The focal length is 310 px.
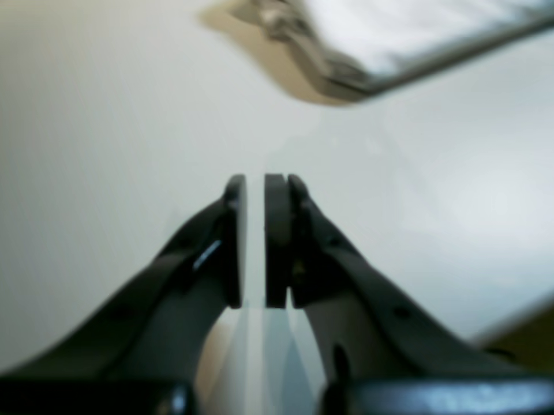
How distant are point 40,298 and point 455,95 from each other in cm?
29.3

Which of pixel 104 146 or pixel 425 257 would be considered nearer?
pixel 425 257

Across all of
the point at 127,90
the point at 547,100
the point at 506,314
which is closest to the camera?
the point at 506,314

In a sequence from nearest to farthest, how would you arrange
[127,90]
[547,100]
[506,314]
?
1. [506,314]
2. [547,100]
3. [127,90]

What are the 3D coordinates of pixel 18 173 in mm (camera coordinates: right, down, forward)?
(-214, -28, 248)

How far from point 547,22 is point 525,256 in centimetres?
20.1

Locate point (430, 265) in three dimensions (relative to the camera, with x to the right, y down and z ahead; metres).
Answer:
(0.076, 0.029, 0.158)

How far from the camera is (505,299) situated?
14.8 centimetres

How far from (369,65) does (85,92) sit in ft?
0.876

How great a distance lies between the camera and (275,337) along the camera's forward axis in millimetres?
151

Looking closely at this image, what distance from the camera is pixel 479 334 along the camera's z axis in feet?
0.466

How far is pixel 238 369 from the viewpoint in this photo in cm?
14.6

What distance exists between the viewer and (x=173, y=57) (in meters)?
0.310

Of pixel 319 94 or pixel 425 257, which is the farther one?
pixel 319 94

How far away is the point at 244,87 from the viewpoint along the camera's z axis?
0.854ft

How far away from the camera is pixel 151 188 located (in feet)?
0.698

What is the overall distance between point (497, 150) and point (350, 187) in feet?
0.282

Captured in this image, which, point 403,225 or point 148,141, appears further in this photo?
point 148,141

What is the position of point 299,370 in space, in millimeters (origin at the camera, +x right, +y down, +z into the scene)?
(10, 75, 143)

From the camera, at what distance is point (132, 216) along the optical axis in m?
0.201

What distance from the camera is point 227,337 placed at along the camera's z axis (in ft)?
0.507

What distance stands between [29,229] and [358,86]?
259 mm

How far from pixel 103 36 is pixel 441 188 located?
1.336 feet
